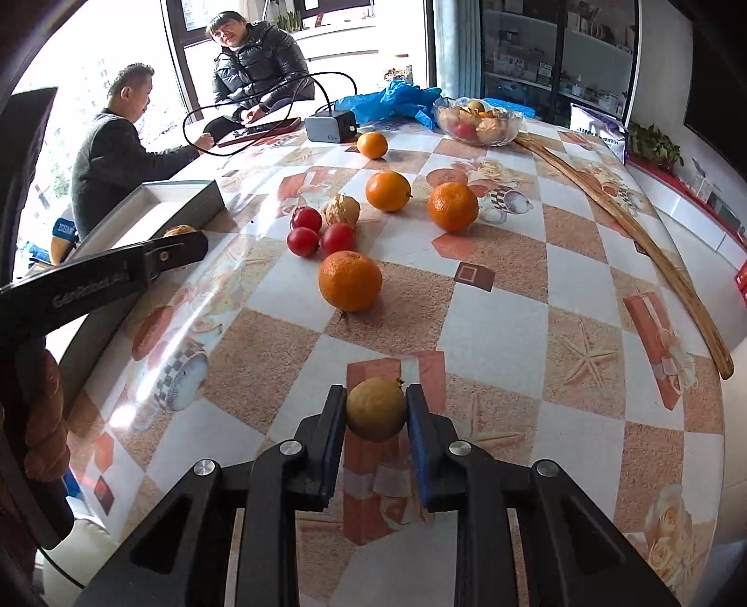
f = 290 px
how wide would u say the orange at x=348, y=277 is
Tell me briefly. The orange at x=348, y=277: about 1.4 inches.
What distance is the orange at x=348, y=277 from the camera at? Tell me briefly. It's roughly 5.8 inches from the lens.
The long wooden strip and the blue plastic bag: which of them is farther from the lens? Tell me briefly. the blue plastic bag
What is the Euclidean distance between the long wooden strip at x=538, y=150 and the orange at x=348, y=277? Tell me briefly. I'd say 13.5 inches.
